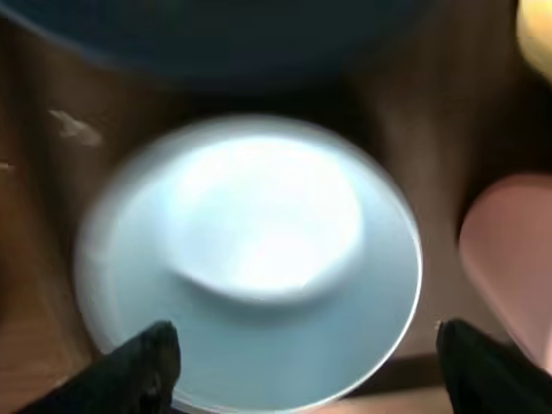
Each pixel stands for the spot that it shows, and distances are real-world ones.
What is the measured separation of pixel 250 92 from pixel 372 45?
0.06m

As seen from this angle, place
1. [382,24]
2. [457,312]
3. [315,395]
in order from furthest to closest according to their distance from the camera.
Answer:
[457,312], [315,395], [382,24]

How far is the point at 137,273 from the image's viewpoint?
0.19 metres

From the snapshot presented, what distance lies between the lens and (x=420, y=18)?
159 millimetres

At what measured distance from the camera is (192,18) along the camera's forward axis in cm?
15.3

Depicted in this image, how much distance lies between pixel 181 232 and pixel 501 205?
0.504 ft

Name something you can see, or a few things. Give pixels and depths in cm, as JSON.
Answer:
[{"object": "bowl", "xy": [251, 253], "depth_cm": 18.9}]

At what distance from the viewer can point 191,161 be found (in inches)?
6.92

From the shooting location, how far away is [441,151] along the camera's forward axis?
0.18m

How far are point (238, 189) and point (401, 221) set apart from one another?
3.08 inches

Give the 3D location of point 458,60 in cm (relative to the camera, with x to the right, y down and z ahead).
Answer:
(8.4, -6.7, 16.4)

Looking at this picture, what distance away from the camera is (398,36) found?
6.35 inches

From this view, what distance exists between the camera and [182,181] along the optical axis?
17.8cm

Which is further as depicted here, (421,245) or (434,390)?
(434,390)

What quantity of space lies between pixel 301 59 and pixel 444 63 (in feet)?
0.22

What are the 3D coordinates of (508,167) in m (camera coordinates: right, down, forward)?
(0.118, -0.020, 0.180)

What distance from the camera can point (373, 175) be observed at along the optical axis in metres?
0.17

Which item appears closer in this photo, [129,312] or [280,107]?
[280,107]
